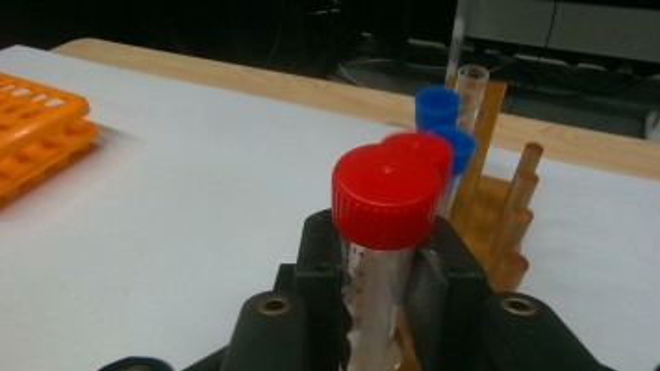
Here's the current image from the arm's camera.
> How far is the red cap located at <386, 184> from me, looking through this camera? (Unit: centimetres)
That's 7.9 centimetres.
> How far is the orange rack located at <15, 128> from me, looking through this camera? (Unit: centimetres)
That's 29.7 centimetres.
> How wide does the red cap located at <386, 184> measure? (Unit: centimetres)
I'd say 2.0 centimetres.
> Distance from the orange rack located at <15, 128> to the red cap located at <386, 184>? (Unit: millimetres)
335 millimetres or so.
